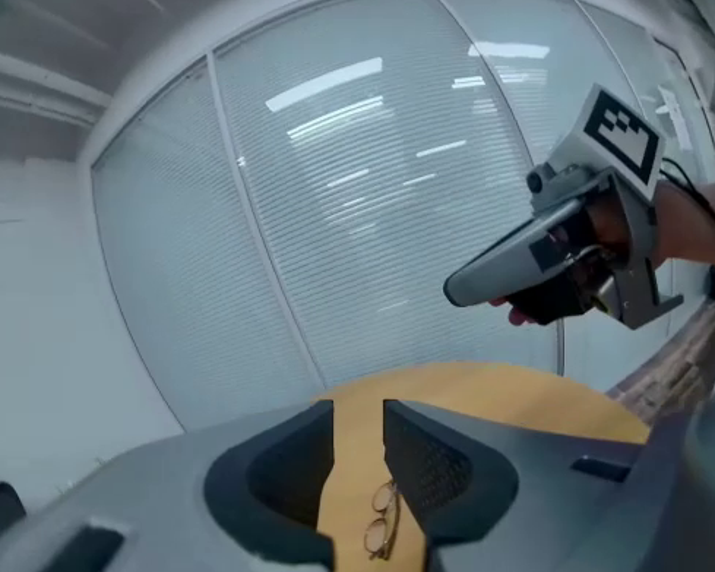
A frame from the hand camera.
what depth is the point at (396, 209) at
Answer in mm.
Answer:
Maybe 760 millimeters.
Can you tell how far the point at (203, 366) is from the camera in mm?
Answer:
951 millimeters.
closer one? the point at (199, 334) / the point at (451, 202)
Answer:
Pretty sure it's the point at (451, 202).
how far away is the point at (356, 288) from the camera in this shot
Answer in mm.
Answer:
Looks like 822 millimeters.
the depth at the point at (299, 220) in mm?
Answer:
About 793 millimeters.
Less than 1100 millimeters from the camera: is that where the point at (518, 141) is? Yes or no?
Answer:
yes
